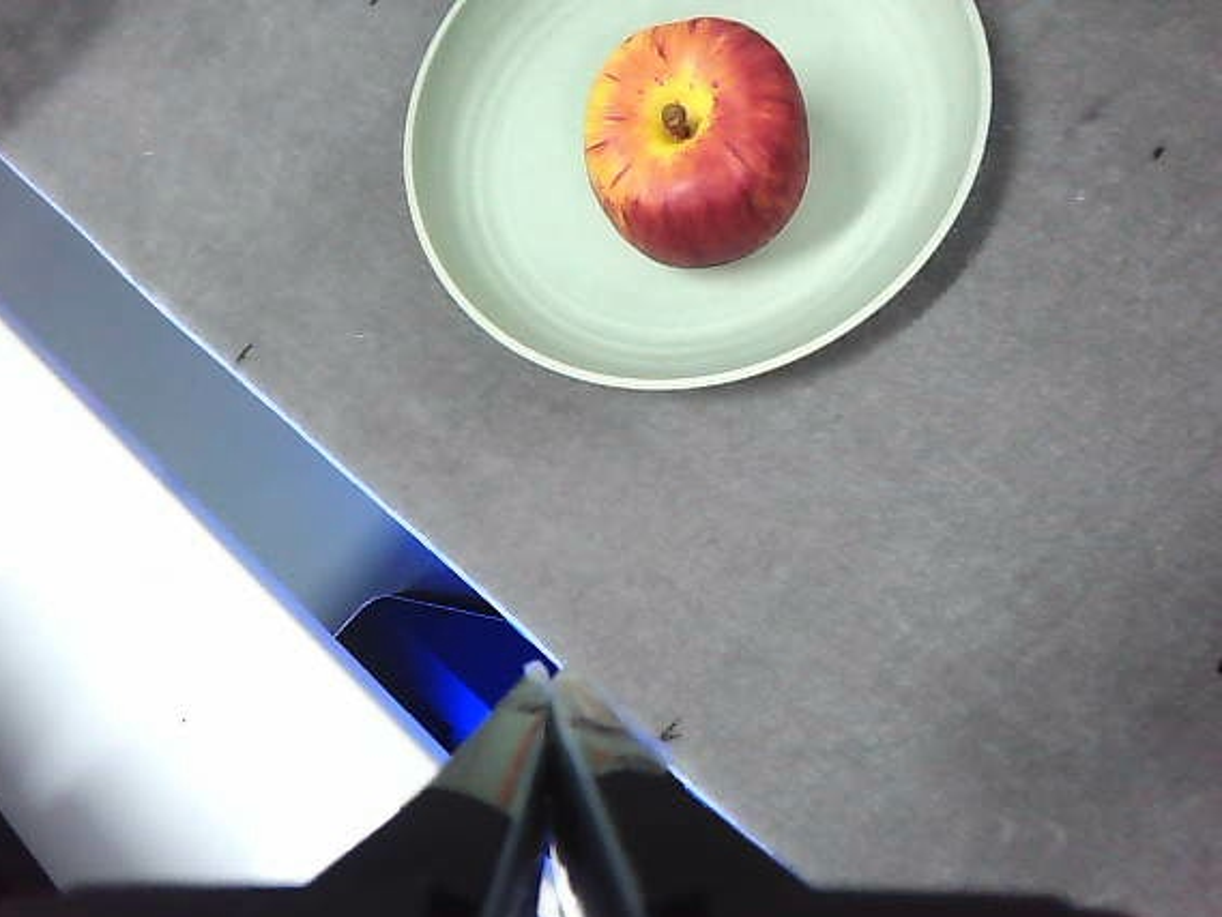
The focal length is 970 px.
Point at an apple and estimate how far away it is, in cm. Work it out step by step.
Location: (694, 129)
Edge pixels: (588, 163), (805, 122)
Size in the image = √((805 − 588)² + (163 − 122)²) = 221 px
Actual size ≈ 6.6 cm
Depth = focal length × actual size / size in the image = 970 × 6.6 / 221 = 29.0 cm
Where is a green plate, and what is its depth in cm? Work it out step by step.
Location: (518, 237)
Edge pixels: (409, 194), (967, 194)
Size in the image = 967 − 409 = 558 px
Actual size ≈ 19.3 cm
Depth = focal length × actual size / size in the image = 970 × 19.3 / 558 = 33.6 cm
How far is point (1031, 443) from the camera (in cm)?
30.9
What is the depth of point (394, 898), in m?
0.059
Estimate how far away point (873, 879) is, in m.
0.292
